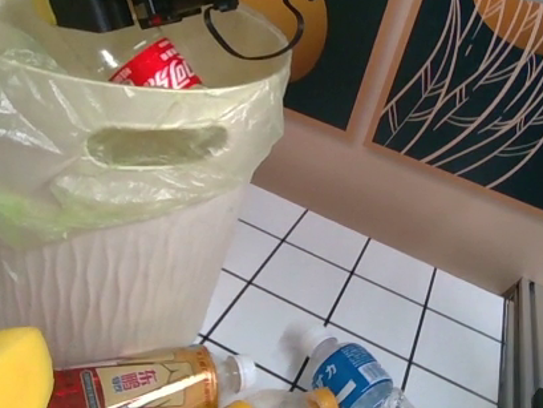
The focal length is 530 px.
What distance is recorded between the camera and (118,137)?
1.011 ft

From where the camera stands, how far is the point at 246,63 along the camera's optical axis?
489mm

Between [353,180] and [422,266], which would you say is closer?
[422,266]

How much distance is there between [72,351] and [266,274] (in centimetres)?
26.3

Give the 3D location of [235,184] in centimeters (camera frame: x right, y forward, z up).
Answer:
(-2.5, 37.3, 1.4)

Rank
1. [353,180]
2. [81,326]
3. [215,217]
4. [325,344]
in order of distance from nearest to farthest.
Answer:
1. [215,217]
2. [81,326]
3. [325,344]
4. [353,180]

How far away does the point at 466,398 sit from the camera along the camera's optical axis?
556 millimetres

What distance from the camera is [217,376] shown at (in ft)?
1.454

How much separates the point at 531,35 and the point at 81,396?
24.28 inches

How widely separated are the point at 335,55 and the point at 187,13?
0.386m

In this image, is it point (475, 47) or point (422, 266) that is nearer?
point (475, 47)

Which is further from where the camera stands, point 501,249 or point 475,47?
point 501,249

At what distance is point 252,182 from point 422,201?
0.909ft

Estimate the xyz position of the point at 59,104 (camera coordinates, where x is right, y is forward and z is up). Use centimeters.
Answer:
(-11.5, 28.8, 5.4)

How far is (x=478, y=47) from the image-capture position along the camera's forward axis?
2.131 ft

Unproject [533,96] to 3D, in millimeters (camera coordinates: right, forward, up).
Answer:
(337, 649, 138)

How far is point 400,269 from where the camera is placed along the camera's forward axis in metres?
0.712

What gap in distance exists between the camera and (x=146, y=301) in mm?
409

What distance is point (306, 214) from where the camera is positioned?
77.1 centimetres

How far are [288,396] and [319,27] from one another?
1.626ft

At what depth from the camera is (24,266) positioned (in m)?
0.374

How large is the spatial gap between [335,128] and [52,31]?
453 mm

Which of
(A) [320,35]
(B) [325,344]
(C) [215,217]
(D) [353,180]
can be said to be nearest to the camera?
(C) [215,217]
